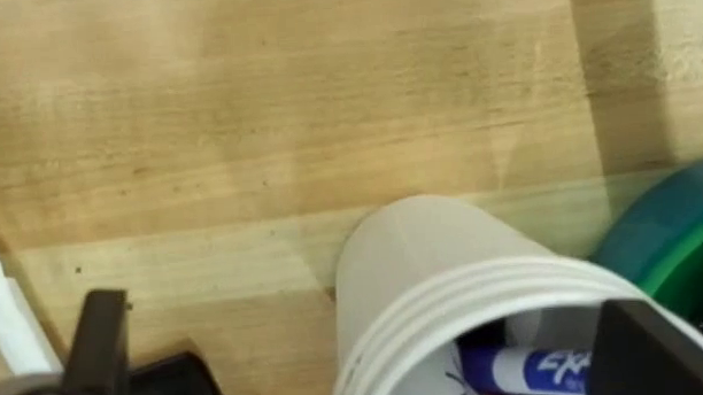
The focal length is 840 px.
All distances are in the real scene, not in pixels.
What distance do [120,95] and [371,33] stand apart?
2.97 inches

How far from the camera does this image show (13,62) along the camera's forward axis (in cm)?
23.8

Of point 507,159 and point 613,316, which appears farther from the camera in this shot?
point 507,159

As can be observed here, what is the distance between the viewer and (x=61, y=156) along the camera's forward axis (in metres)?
0.25

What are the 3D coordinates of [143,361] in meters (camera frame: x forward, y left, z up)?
(0.272, 0.069, -0.055)

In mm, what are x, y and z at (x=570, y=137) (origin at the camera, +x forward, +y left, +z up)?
(265, -63, 17)

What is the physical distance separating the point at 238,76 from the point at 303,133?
2.6cm

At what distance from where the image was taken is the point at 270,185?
0.848 ft

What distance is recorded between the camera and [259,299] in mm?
270

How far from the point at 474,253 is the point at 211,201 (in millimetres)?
95

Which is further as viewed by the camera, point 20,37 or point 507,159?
point 507,159

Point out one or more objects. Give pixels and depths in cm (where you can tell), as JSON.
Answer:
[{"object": "blue-and-white marker", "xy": [532, 370]}, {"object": "white cup", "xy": [418, 256], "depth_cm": 20.5}]

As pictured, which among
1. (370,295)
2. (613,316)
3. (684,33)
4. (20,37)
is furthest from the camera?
(684,33)

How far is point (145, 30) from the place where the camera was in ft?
0.79

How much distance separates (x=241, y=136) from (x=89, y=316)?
124 millimetres

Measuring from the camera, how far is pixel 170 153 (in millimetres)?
252

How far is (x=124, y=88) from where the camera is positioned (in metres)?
0.24

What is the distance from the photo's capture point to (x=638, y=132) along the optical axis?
266 millimetres
